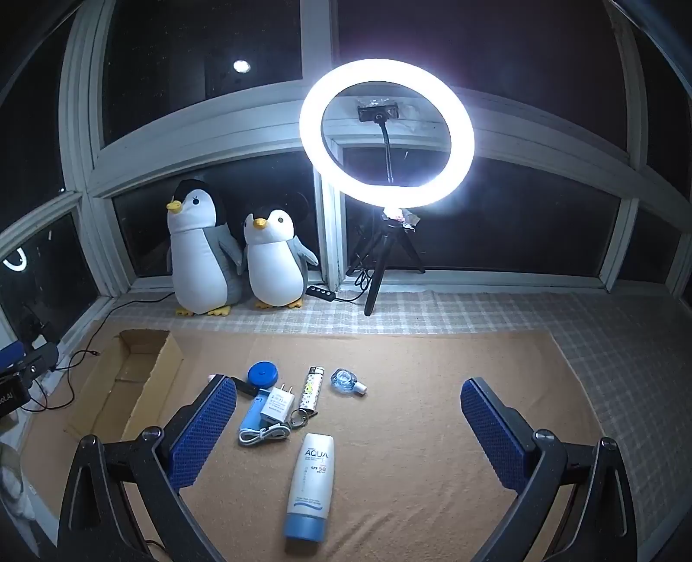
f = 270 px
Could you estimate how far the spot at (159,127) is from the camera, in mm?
About 385mm.

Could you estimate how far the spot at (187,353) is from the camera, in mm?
About 452mm.

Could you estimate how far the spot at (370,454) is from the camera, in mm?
About 301mm.

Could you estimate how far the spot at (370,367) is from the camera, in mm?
About 425mm.

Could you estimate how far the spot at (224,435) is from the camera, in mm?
About 317mm.

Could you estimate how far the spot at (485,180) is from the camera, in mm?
About 496mm.

